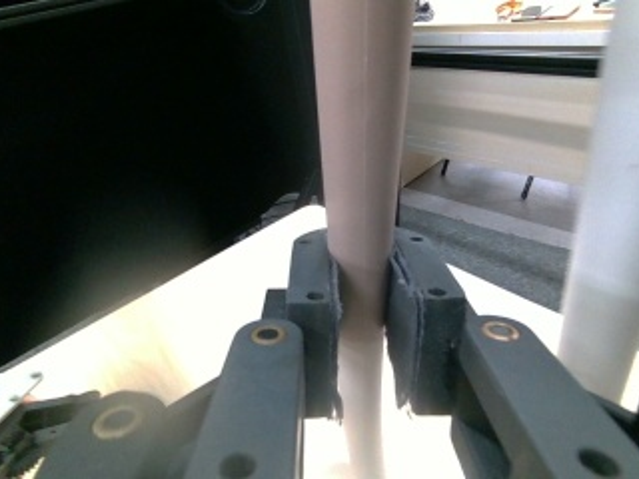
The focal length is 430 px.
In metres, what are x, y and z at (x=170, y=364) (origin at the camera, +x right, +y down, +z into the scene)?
(-0.171, 0.144, 0.497)

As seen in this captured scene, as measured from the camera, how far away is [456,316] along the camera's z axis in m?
0.077

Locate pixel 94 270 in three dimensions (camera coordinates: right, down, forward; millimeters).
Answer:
(-695, 96, 1332)

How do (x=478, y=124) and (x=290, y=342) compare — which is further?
(x=478, y=124)

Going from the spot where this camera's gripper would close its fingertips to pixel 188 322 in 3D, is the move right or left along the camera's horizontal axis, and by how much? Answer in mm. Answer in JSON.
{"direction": "left", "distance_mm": 176}

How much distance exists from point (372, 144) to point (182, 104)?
56.14 inches

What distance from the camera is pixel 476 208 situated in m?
1.860

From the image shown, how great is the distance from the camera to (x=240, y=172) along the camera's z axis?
1.591 m

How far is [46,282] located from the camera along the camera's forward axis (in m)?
1.246

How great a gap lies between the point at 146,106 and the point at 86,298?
619 millimetres

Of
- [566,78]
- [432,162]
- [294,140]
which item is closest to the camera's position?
[566,78]

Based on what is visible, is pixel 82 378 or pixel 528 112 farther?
pixel 528 112

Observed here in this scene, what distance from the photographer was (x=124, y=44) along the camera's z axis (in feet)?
3.944

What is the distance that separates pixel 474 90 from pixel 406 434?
136.7cm

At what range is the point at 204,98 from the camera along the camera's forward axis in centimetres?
140.9

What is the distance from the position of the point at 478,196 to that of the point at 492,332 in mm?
1992

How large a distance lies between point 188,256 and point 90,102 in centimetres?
59.2

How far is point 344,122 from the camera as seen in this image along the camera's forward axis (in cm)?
7.4

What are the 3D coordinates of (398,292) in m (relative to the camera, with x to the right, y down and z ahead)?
(0.016, 0.011, 0.088)

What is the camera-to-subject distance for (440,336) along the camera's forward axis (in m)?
0.078

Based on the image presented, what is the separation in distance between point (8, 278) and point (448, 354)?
4.599 ft

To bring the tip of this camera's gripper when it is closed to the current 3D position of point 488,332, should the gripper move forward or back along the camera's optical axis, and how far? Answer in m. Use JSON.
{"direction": "back", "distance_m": 0.039}

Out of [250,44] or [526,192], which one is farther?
[526,192]

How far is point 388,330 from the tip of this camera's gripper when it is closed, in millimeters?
20

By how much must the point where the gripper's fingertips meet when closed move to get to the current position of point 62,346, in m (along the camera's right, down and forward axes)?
(-0.342, 0.130, 0.446)

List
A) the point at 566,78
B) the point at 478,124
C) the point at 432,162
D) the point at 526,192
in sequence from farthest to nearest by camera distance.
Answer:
the point at 432,162 → the point at 526,192 → the point at 478,124 → the point at 566,78

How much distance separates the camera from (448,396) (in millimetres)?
82
